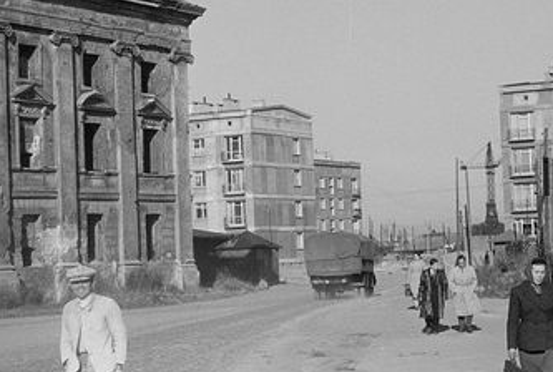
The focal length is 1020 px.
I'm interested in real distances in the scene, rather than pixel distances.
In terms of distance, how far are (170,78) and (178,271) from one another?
25.5ft

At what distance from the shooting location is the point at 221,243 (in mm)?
54589

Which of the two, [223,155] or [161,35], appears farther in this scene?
[223,155]

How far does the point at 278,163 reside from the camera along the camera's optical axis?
7806 cm

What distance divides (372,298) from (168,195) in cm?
902

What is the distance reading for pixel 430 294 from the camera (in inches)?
852

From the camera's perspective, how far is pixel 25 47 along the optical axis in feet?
116

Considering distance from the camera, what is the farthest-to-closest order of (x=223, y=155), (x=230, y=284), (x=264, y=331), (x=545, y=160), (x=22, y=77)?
1. (x=223, y=155)
2. (x=230, y=284)
3. (x=22, y=77)
4. (x=264, y=331)
5. (x=545, y=160)

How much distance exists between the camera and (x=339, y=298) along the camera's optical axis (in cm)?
4071

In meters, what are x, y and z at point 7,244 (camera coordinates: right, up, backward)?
(-8.98, -1.96, -33.61)

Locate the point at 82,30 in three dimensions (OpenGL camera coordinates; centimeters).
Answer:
(-712, 570, -3732)

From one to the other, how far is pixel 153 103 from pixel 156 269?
6.52 metres

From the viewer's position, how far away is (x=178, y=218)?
1611 inches

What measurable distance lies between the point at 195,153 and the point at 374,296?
1502 inches

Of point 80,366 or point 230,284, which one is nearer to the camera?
point 80,366

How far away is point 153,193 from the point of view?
40.2m

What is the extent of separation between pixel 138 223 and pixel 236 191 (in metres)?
35.9

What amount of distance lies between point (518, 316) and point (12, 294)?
25.6 m

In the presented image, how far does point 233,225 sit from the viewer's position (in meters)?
75.2

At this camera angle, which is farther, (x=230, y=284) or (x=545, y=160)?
(x=230, y=284)

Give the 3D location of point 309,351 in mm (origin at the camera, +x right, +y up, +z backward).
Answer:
(604, -3028, -18786)

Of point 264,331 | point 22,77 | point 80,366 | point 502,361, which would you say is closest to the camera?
point 80,366

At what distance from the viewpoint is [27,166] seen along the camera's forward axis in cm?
3529
